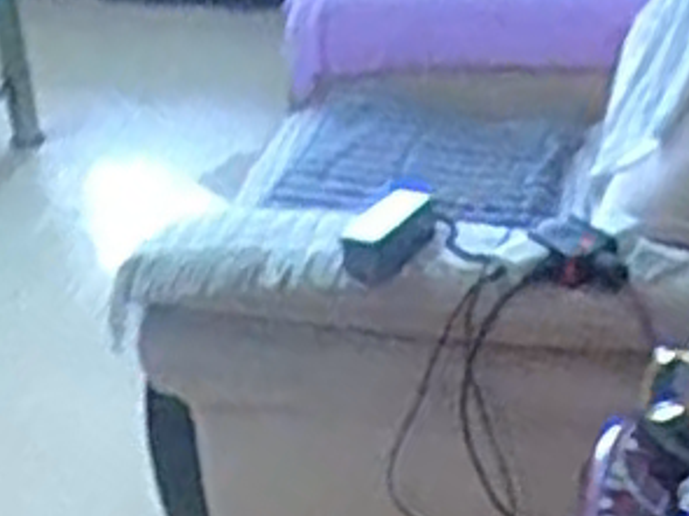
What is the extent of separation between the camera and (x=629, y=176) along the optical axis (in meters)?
1.73

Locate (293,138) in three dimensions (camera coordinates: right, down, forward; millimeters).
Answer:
(-73, -171, 2059)

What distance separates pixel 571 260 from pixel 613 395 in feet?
0.48

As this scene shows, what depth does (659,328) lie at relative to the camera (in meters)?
1.37

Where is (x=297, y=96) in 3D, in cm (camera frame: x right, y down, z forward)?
(-6.8, -24.0, 213.1)

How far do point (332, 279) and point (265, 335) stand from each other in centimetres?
10.7

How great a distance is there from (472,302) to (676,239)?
24.9cm

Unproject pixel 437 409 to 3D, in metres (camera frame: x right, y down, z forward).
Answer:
(0.100, 0.164, 1.497)

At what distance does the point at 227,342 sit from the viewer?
1.55 m

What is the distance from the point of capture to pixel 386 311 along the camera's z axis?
4.868ft

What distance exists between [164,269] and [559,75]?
0.92 metres

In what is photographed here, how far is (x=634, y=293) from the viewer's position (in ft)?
4.58

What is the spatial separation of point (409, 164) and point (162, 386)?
1.792 feet

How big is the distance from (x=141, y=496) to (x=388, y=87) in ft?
2.20

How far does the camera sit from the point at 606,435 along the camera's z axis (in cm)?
130.5

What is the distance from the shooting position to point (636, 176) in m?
1.73

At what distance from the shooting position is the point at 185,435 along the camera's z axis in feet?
5.30

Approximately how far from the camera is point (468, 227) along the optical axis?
1.62 meters
